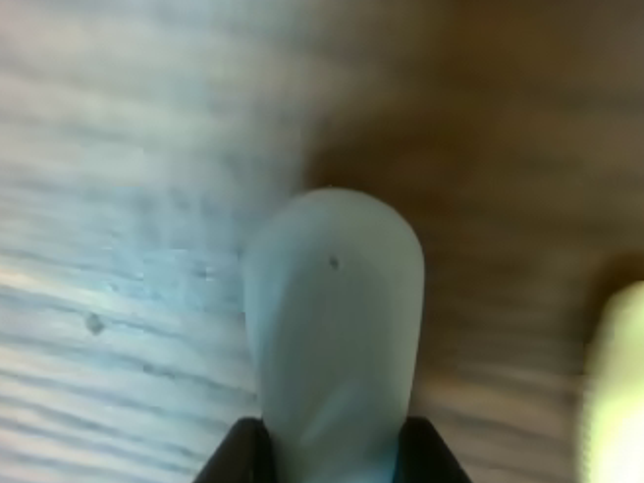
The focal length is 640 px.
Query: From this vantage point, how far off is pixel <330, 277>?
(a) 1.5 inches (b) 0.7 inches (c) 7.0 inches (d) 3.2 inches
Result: (d) 3.2 inches
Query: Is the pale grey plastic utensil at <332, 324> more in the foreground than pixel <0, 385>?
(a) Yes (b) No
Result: (a) Yes
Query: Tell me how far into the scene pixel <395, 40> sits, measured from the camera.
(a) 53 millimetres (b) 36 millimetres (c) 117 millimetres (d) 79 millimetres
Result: (d) 79 millimetres
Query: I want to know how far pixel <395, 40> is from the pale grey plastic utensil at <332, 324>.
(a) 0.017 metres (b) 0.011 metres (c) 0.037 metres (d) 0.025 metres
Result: (c) 0.037 metres
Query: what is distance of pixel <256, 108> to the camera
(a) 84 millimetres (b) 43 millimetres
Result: (a) 84 millimetres
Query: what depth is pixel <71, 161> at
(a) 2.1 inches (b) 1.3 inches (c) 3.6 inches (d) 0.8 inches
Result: (c) 3.6 inches
